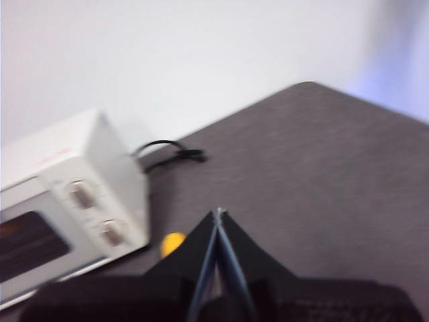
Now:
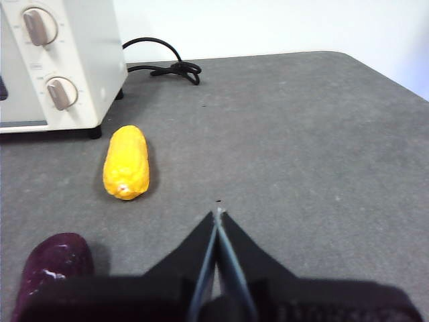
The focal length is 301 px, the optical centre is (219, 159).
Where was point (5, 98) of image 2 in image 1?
[73, 250]
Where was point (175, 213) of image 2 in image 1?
hidden
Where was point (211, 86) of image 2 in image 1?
[214, 159]
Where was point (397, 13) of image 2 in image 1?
[345, 32]
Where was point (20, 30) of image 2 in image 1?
[67, 201]
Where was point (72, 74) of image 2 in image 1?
[116, 215]
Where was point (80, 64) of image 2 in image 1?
[120, 205]
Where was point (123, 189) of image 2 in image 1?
hidden
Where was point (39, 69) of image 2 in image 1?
[91, 221]
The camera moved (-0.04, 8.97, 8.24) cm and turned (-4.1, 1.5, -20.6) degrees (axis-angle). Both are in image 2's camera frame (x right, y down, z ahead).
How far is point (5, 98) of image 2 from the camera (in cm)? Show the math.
Same point in image 1: (73, 250)
Lens distortion: small
Corrected for the turn = (73, 250) rotated by (4.1, -1.5, 20.6) degrees = (46, 170)
Shift in y = 170 − 98 = 72 px
Pixels from centre = 170 − 159 = 11 px
Depth = (focal length × move down − pixels from centre × move ahead) / shift = (301 × 8.97 − 11 × 8.24) / 72 = (2699.97 − 90.64) / 72 = 2609.33 / 72 = 36.2 cm
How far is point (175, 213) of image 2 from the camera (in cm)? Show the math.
Same point in image 1: hidden, so can't triangulate
Depth by eye ≈ 30.0 cm
